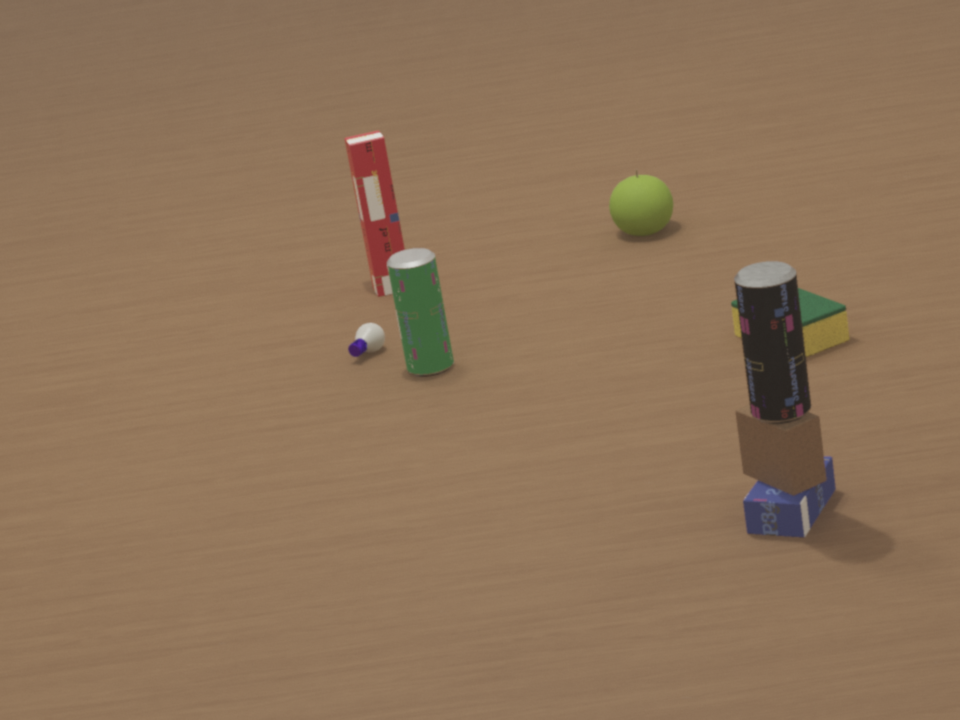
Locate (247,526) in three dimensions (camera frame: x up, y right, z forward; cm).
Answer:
(-16.1, -22.5, 206.8)

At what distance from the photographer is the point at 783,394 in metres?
1.84

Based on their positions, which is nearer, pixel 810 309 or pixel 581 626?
pixel 581 626

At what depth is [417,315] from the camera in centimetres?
231.7

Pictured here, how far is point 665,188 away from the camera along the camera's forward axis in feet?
8.66

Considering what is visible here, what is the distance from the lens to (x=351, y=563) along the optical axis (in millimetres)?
1958

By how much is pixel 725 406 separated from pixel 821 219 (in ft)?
1.78

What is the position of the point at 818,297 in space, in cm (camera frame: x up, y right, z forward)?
(6.6, 35.9, 226.9)

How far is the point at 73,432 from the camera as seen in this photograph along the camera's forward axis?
7.759 feet

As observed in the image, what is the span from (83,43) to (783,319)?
2748 mm

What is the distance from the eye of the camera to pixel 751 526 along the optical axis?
1882mm

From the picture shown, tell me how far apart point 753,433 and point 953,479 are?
0.630ft

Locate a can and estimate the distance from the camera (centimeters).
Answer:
[773,342], 182.2 centimeters

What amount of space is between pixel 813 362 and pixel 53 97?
2069mm

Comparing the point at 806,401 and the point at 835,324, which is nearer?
the point at 806,401

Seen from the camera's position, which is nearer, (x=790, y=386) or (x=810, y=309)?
(x=790, y=386)

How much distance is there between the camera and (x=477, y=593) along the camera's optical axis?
1.87 meters

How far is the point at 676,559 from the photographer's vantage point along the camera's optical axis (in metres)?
1.86
